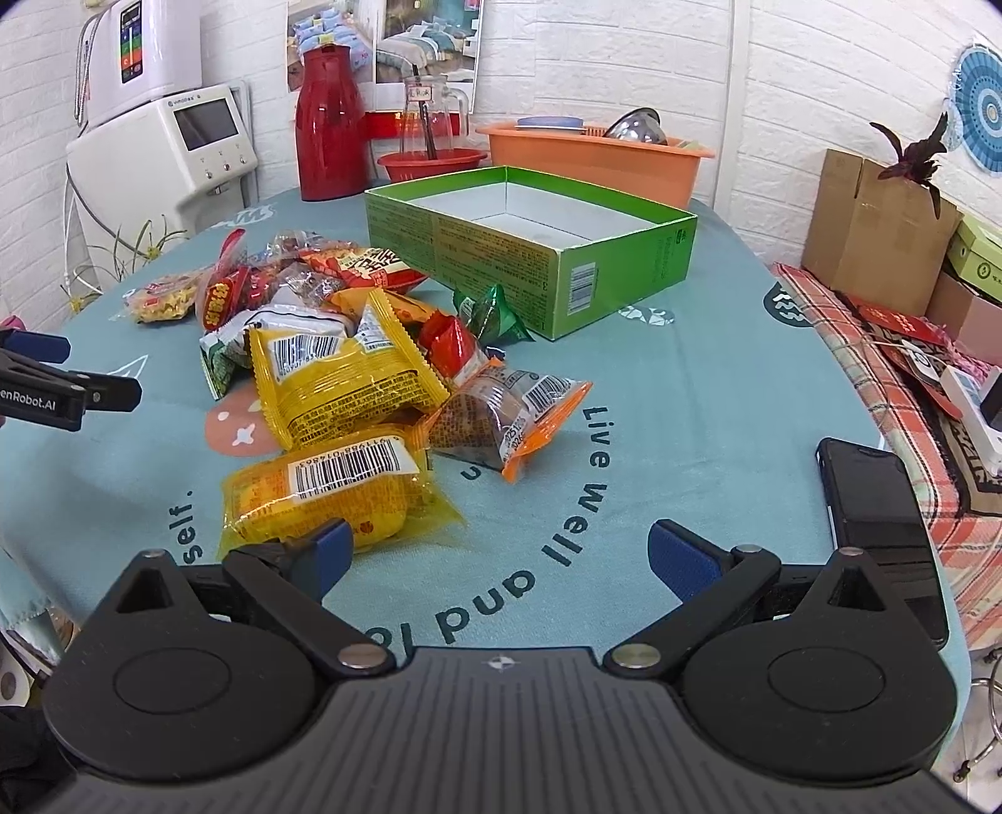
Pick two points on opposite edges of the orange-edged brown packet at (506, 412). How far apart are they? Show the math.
Actual size: about 4.9 cm
Opposite edges: (466, 381), (547, 444)
Size in pixels = sqrt((547 - 466)^2 + (444 - 381)^2) = 103 px
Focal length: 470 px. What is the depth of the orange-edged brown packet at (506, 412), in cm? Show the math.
Distance = focal length * actual size / size in pixels = 470 * 4.9 / 103 = 22.4 cm
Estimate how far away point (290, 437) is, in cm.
21.4
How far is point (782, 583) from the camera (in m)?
0.074
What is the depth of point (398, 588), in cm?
18.1
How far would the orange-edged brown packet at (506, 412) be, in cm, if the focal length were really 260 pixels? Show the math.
Distance = focal length * actual size / size in pixels = 260 * 4.9 / 103 = 12.4 cm
